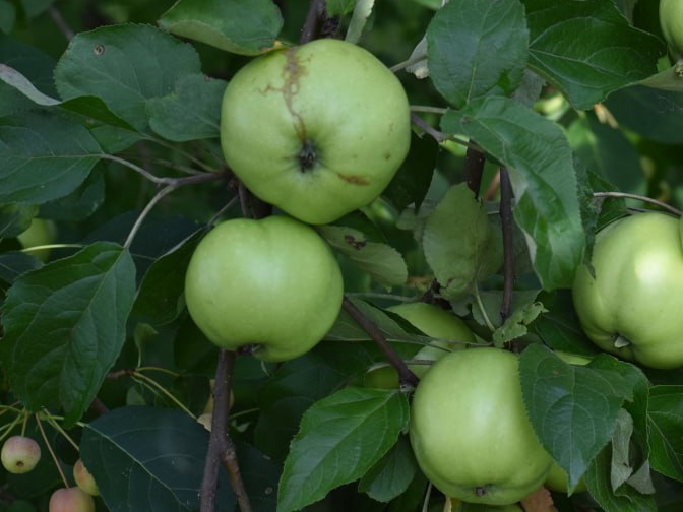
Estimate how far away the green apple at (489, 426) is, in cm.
138.3
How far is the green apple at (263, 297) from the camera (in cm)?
135.5
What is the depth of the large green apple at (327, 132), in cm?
135.4
